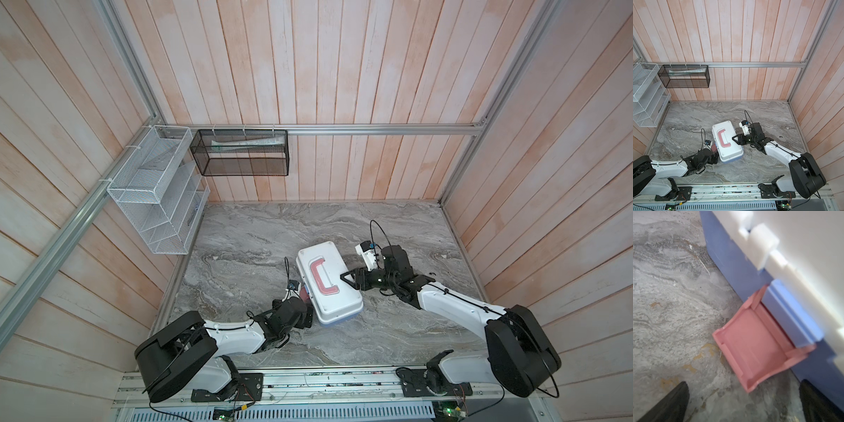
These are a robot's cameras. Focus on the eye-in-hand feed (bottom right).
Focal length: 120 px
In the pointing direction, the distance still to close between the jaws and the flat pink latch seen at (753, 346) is 0.6 cm.
